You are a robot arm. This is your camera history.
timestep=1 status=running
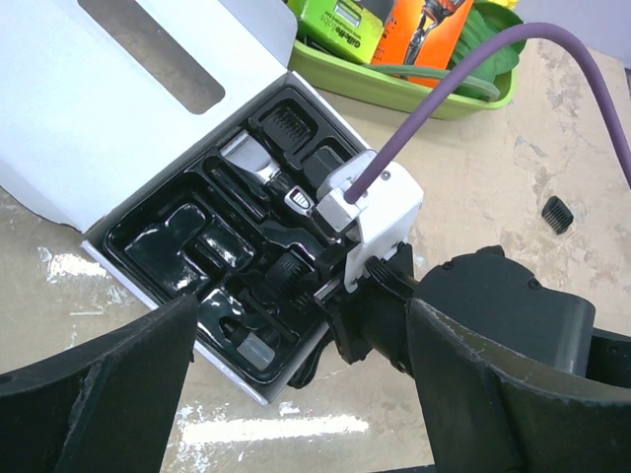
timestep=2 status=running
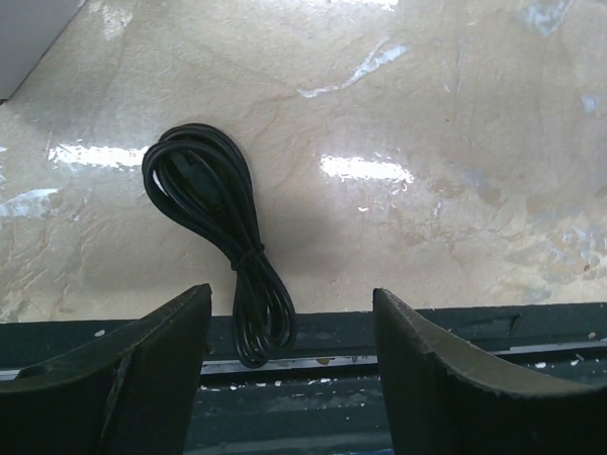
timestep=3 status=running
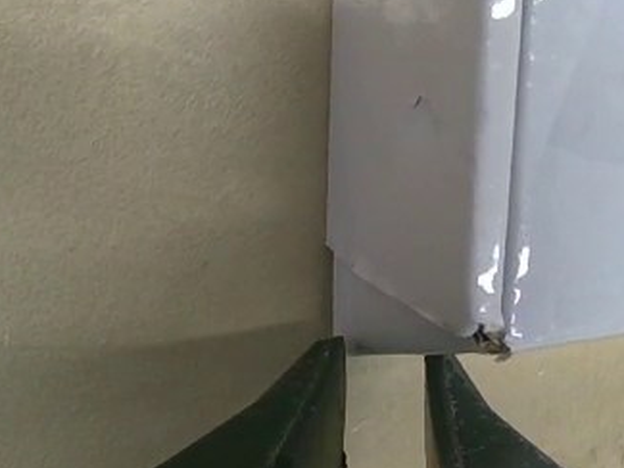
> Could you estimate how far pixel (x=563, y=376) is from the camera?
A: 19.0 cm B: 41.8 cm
A
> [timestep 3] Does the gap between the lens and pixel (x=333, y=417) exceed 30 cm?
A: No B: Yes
A
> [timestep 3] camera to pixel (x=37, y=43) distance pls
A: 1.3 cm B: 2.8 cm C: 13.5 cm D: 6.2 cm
C
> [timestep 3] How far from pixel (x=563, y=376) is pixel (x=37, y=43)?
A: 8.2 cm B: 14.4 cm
B
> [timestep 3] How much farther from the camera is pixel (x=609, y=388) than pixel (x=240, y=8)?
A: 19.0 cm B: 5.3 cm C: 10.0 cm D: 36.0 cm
B
